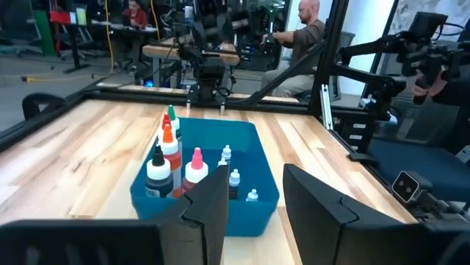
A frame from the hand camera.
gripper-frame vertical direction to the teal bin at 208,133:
Down
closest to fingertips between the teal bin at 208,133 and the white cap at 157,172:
The white cap
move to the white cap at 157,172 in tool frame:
0.105 m to the left, then 0.083 m down, then 0.153 m forward
